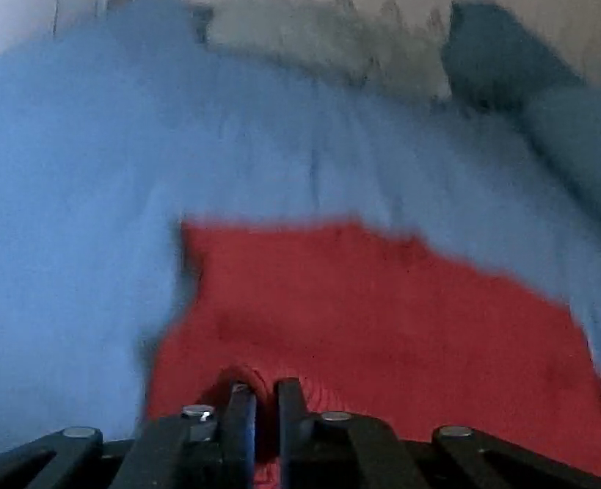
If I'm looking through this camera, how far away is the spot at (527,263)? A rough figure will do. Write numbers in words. Seventy-three centimetres
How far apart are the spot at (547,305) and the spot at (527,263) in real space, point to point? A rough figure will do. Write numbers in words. Twelve centimetres
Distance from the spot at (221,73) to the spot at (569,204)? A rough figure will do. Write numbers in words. Seventy-six centimetres
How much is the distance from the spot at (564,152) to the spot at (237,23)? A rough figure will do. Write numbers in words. Eighty-six centimetres
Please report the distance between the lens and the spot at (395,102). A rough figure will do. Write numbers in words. One hundred twenty-nine centimetres
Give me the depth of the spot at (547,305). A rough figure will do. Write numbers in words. Sixty-two centimetres
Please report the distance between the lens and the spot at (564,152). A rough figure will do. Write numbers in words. One hundred fourteen centimetres
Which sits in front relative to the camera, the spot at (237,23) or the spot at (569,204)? The spot at (569,204)
